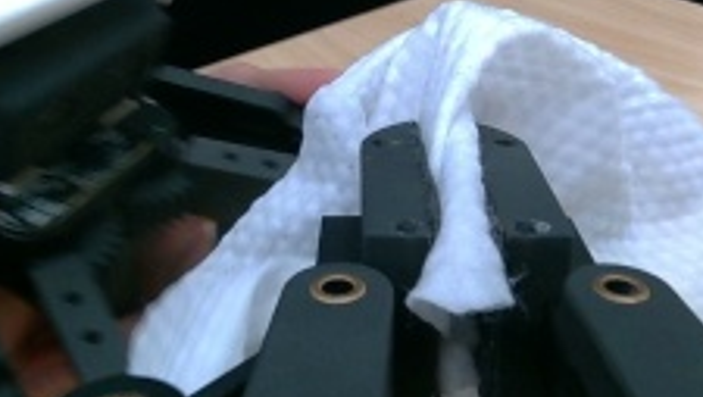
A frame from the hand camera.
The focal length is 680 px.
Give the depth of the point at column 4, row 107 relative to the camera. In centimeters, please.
13.1 centimeters.
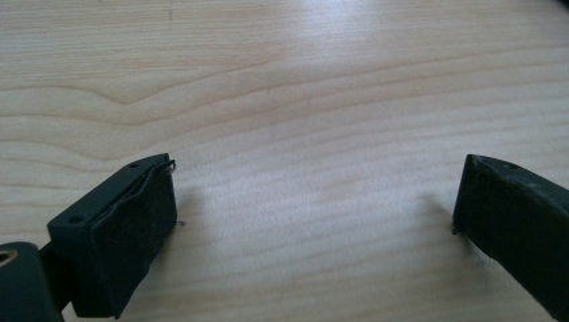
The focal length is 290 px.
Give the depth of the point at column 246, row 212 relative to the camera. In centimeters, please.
9.9 centimeters.
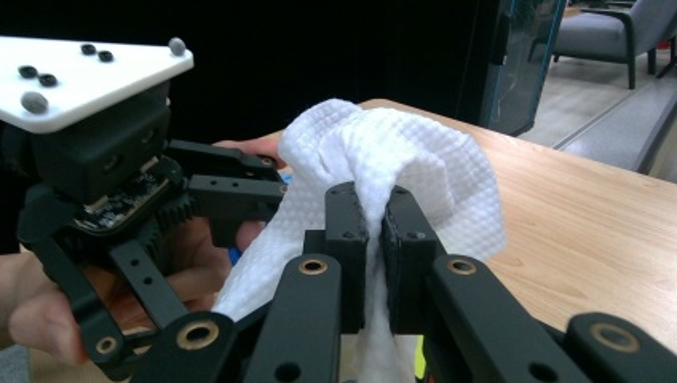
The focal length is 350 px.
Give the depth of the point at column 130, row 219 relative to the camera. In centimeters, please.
13.8 centimeters.
